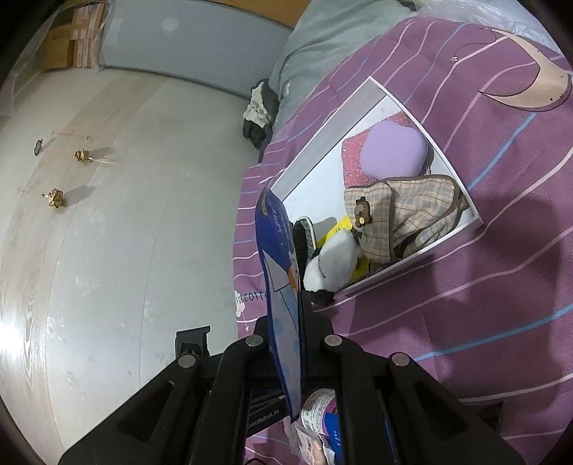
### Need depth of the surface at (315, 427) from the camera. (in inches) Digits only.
6

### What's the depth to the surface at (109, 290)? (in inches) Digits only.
15

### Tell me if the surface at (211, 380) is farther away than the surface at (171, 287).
no

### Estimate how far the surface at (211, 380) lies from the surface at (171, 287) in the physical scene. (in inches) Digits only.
20

